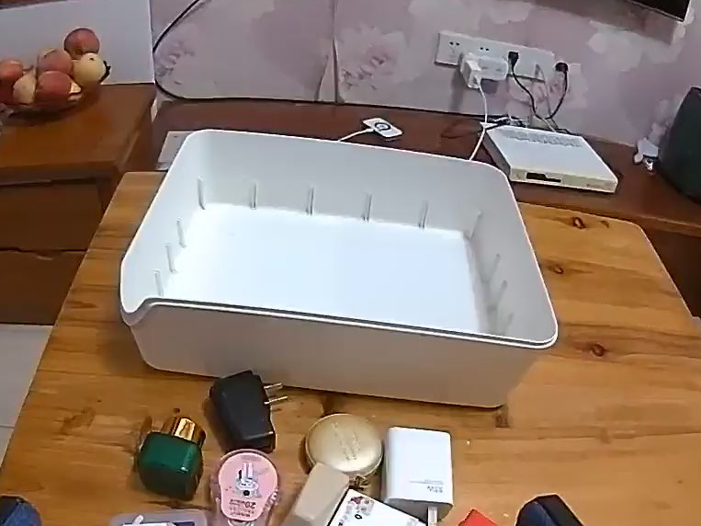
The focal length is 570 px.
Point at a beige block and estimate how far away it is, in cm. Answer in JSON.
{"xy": [310, 525], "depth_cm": 30.3}
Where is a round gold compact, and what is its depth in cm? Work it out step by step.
Pixel: (344, 447)
Endpoints: (306, 436), (382, 452)
Size in pixels = sqrt((382 - 306)**2 + (452 - 436)**2) = 78 px
Real size ~ 5.3 cm
Depth = focal length * real size / size in pixels = 570 * 5.3 / 78 = 38.7 cm
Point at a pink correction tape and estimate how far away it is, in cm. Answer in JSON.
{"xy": [243, 507], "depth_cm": 33.6}
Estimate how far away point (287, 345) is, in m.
0.38
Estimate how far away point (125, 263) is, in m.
0.38
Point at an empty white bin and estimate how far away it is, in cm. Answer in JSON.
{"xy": [328, 360], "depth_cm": 38.5}
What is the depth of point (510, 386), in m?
0.38
